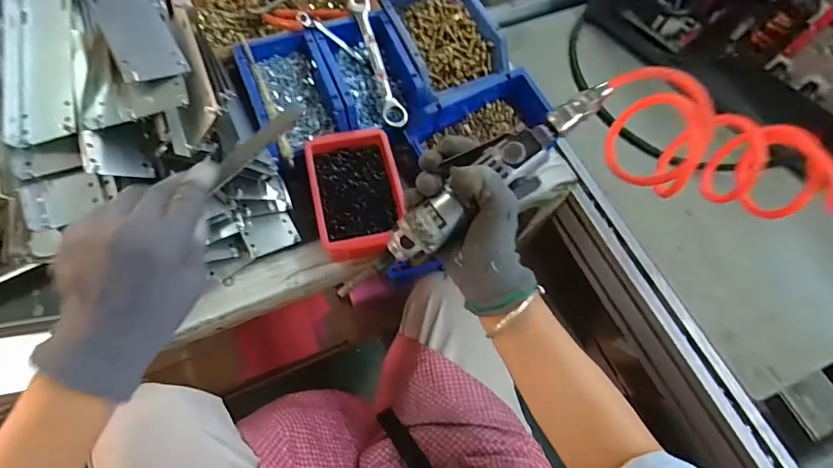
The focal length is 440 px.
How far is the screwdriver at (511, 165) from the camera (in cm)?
37.3
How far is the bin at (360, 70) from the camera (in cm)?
57.0
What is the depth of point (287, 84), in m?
0.527
